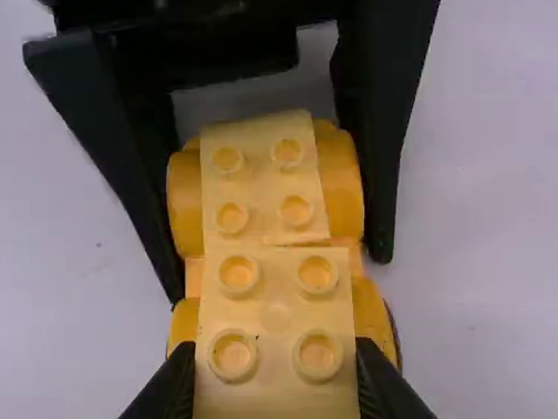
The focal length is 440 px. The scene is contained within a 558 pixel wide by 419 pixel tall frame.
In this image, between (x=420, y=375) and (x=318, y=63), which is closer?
(x=420, y=375)

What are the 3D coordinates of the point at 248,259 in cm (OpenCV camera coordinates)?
(-0.7, 1.1, 9.3)

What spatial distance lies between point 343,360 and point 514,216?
3.74 inches

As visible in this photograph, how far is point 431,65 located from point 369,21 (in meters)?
0.078

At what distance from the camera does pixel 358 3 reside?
107 mm

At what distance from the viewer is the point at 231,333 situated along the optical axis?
0.085m

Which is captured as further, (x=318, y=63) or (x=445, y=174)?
(x=318, y=63)

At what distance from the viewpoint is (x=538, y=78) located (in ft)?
0.547

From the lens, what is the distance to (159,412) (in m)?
0.064

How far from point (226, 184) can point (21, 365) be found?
92 millimetres

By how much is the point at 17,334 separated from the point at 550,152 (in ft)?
0.637

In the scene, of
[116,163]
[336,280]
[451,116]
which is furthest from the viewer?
[451,116]

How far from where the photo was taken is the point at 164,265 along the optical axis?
4.91 inches

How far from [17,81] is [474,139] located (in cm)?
18.7

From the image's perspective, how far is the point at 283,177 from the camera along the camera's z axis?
0.368 ft

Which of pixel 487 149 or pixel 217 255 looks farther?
pixel 487 149

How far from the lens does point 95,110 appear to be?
0.352 feet

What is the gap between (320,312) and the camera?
8.9 centimetres

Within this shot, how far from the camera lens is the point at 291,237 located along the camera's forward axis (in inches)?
4.18

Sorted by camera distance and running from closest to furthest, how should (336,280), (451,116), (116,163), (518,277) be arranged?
(336,280)
(116,163)
(518,277)
(451,116)

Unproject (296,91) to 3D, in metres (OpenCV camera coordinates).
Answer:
(0.007, -0.047, 0.172)

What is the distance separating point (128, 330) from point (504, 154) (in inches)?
5.63

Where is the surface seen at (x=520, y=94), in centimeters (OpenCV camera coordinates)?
(9.2, -4.4, 16.4)
